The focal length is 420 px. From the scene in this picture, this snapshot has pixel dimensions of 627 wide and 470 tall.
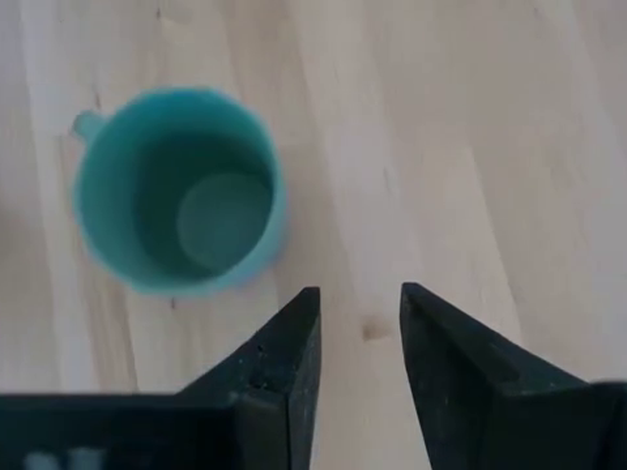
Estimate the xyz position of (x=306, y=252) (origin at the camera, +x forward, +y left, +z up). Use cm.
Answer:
(26.6, 0.4, -1.1)

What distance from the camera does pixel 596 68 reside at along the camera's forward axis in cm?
27.5

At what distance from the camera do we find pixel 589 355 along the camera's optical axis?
0.819ft

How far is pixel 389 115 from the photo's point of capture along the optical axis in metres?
0.277

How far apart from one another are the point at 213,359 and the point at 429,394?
0.200 metres

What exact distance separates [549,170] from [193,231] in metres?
0.229

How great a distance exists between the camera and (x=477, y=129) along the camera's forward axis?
273 millimetres

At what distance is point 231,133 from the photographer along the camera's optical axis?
0.686 ft

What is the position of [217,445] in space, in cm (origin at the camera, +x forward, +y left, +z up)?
(3.5, 0.8, -1.7)

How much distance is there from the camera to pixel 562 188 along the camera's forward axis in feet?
0.868

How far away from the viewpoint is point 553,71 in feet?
0.905

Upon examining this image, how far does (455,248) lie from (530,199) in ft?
0.192

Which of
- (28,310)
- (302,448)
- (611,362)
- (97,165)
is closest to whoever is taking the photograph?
(302,448)

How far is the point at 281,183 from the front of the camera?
0.178 metres

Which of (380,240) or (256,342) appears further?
(380,240)

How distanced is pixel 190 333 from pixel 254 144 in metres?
0.130

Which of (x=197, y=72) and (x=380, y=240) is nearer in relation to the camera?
(x=380, y=240)

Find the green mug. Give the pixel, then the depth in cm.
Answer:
(179, 193), 25.9 cm
